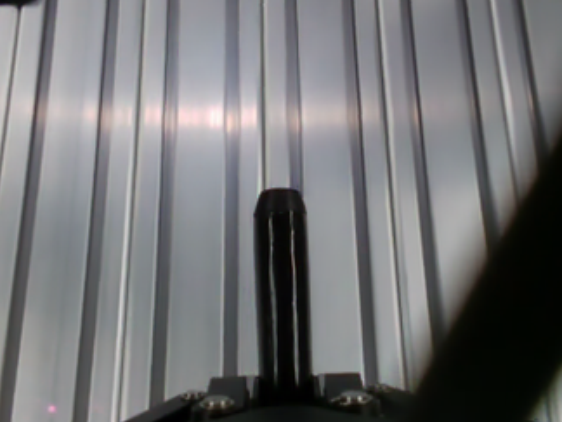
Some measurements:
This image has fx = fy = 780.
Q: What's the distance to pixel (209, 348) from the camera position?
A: Its depth is about 446 mm.
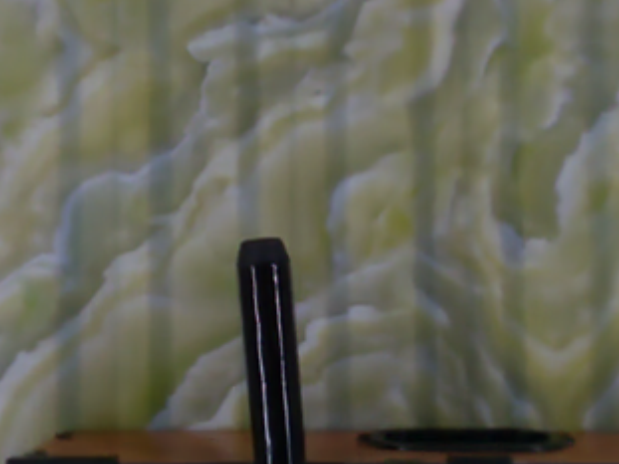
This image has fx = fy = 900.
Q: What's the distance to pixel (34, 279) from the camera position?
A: Its depth is about 407 mm.
